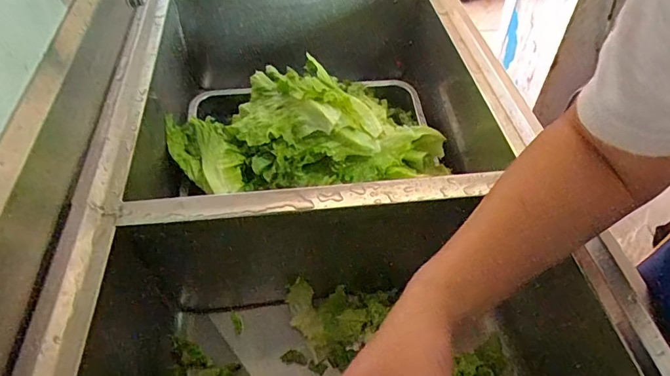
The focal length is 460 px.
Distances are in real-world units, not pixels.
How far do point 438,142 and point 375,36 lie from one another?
34.0 centimetres

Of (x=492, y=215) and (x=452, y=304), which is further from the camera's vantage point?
(x=492, y=215)

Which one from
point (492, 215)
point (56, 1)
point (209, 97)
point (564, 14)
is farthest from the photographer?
point (564, 14)

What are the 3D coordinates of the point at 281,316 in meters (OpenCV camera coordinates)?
(-0.069, 0.166, 0.595)

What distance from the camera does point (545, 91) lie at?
4.998 ft

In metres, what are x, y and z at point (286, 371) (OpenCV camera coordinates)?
(-0.058, 0.220, 0.550)

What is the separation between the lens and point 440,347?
0.912 ft

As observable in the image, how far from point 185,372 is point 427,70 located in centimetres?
82.2

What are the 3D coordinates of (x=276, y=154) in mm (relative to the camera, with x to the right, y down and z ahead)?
(-79, -46, 628)

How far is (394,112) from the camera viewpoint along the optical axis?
0.801 metres

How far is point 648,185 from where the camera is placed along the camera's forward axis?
0.363 m

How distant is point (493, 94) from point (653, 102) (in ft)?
0.996

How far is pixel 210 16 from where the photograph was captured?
2.558 feet

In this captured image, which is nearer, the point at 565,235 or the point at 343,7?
the point at 565,235

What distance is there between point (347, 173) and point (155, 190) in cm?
26.4

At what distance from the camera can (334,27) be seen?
0.862m

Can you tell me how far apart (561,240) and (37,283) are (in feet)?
1.341

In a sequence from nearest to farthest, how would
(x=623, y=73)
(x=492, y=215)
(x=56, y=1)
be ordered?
(x=623, y=73) < (x=492, y=215) < (x=56, y=1)

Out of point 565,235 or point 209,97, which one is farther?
point 209,97

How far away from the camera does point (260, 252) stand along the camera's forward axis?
0.542m

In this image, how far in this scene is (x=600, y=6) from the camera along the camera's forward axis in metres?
1.364

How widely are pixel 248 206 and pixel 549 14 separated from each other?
1448 millimetres

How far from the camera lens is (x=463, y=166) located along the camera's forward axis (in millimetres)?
698
